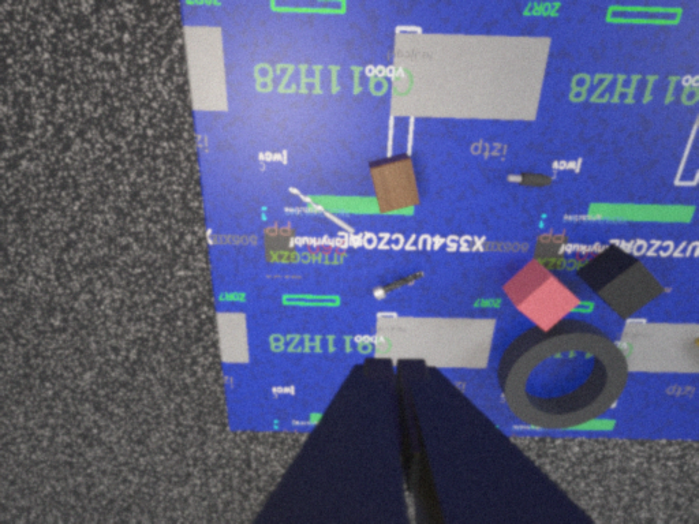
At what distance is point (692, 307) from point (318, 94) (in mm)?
388

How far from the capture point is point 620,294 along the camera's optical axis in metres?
0.346

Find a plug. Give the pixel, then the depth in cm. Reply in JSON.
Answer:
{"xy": [530, 179], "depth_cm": 33.7}

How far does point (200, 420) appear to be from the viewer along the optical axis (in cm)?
131.1

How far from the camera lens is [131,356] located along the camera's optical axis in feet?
3.977

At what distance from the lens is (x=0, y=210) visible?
1035 mm

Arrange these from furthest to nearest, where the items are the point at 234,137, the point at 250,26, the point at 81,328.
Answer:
the point at 81,328
the point at 234,137
the point at 250,26

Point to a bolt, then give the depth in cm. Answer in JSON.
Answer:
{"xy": [396, 284], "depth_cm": 37.6}

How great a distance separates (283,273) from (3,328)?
1.203 meters

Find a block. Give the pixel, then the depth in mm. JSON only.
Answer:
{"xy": [393, 182], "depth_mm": 321}

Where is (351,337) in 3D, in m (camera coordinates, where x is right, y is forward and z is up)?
(0.002, 0.410, -0.073)

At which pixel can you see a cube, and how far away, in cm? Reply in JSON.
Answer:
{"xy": [539, 295], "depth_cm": 34.9}

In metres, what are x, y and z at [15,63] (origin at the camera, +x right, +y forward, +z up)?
(-0.705, 0.902, 0.419)

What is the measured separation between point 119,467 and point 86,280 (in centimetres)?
68.4

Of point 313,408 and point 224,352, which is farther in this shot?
point 313,408

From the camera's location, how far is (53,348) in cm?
120.1

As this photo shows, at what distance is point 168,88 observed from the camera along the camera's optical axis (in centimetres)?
92.2

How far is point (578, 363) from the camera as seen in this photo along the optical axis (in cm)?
42.3

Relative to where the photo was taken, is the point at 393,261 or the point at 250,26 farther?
the point at 393,261

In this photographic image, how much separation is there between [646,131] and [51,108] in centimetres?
110.0

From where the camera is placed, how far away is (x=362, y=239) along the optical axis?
0.369 meters
